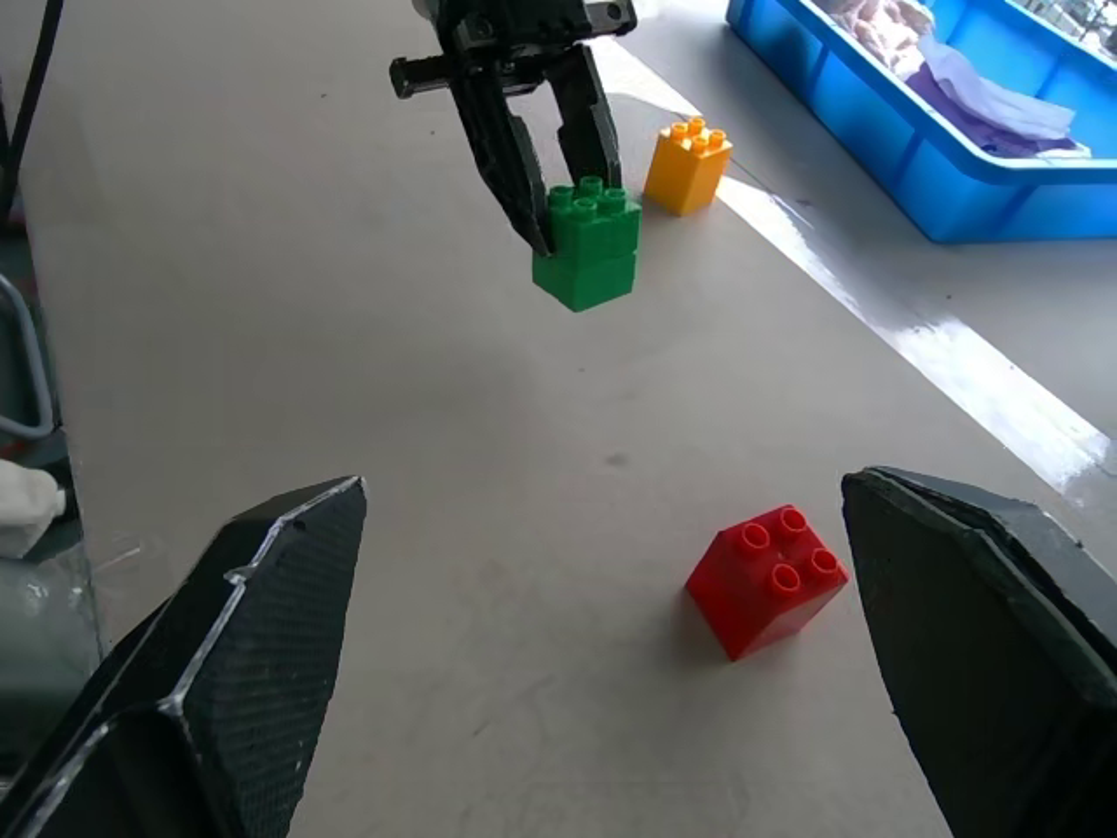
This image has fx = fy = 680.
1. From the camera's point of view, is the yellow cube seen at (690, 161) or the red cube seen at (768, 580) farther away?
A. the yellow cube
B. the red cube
A.
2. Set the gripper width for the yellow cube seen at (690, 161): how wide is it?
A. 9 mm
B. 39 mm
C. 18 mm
B.
